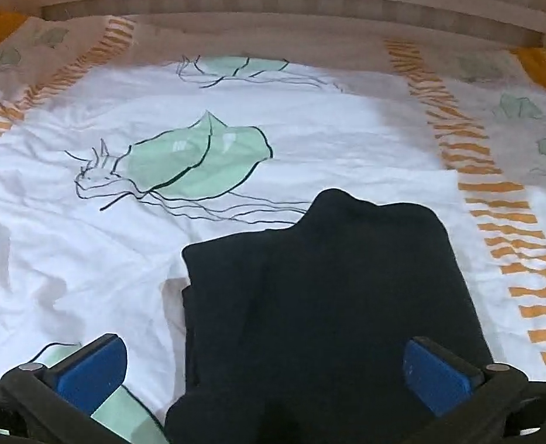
### Could you check if the large garment near column 329, row 317 is closer to the camera than 60 cm?
Options: Yes | No
Yes

### From this vantage point, how far off is pixel column 380, row 414?
Options: 35.3 cm | 21.1 cm
21.1 cm

### Out of pixel column 418, row 14 and pixel column 528, row 327, which one is the farther away?
Options: pixel column 528, row 327 | pixel column 418, row 14
pixel column 418, row 14

